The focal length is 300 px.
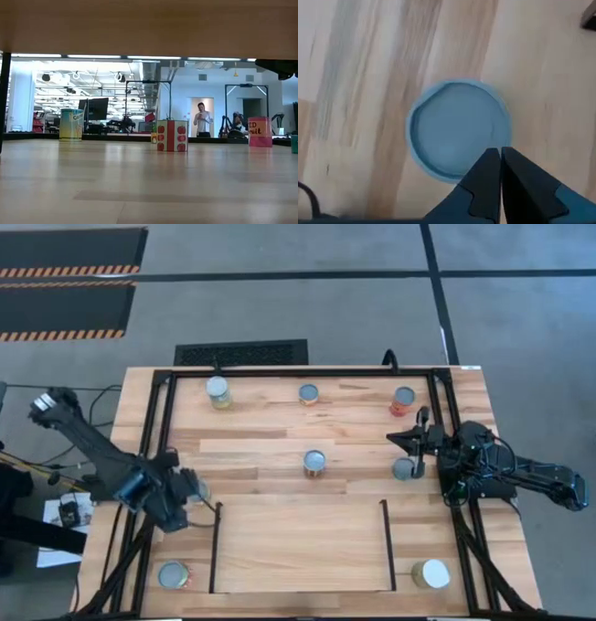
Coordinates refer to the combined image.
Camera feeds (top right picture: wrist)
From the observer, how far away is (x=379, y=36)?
0.266 m

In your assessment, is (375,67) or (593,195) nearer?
(593,195)

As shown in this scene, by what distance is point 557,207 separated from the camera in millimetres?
61

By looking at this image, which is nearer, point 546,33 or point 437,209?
point 437,209

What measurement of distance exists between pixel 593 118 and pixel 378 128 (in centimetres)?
18.6

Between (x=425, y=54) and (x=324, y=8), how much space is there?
0.341ft

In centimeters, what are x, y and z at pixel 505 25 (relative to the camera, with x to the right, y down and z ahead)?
(4.9, -7.1, 24.0)

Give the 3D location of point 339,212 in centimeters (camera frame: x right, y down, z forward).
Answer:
(-10.1, 9.5, 28.6)

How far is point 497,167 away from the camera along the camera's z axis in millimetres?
86

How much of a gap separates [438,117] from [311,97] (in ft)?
0.491

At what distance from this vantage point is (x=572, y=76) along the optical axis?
231mm

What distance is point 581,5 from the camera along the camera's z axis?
0.225 m

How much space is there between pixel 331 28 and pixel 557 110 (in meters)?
0.213

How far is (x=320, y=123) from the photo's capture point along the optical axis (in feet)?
0.934

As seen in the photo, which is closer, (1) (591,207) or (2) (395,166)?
(1) (591,207)

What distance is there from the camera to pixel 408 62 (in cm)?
26.1

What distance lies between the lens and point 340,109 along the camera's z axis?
0.916ft
